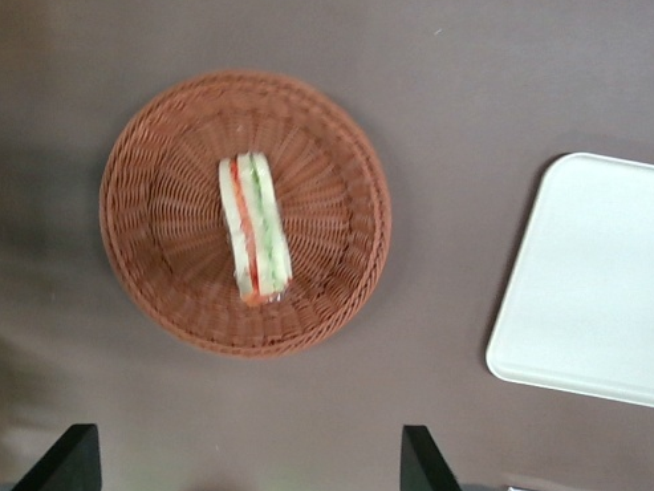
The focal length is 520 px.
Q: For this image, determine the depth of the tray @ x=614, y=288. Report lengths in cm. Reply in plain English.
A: It's 58.1 cm away.
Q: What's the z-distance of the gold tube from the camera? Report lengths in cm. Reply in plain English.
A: The camera can't see the gold tube from here.
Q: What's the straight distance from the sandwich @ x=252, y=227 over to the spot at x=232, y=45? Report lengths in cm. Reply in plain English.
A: That's roughly 18.8 cm.
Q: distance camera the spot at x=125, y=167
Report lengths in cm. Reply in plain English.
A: About 50.3 cm from the camera.
